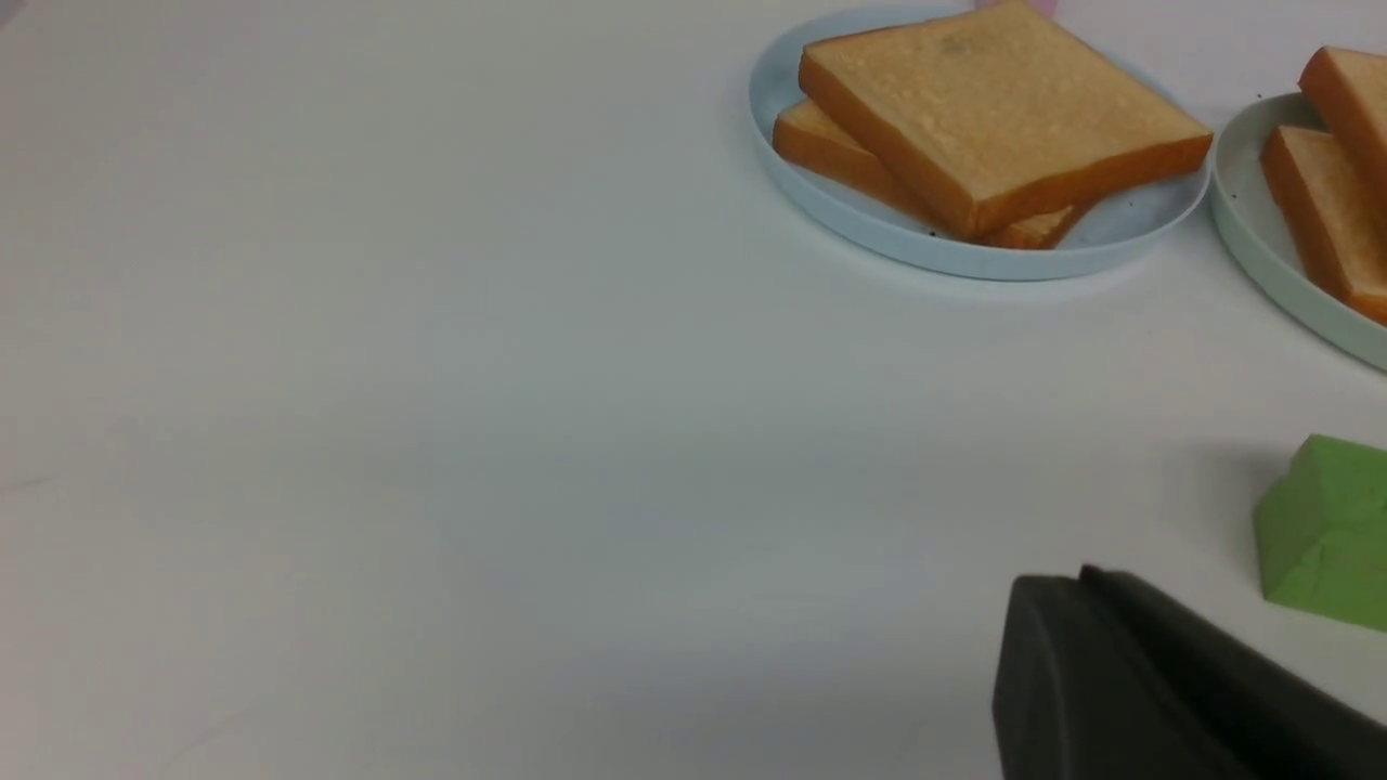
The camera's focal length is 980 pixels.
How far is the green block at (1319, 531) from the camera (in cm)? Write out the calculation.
Real size ≈ 4.9 cm
Opposite edges: (1319, 434), (1319, 614)
Size in the image = 614 − 434 = 180 px
Depth = focal length × real size / size in the image = 980 × 4.9 / 180 = 26.7 cm
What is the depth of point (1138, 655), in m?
0.10
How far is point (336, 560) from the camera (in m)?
0.26
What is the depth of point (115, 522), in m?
0.26
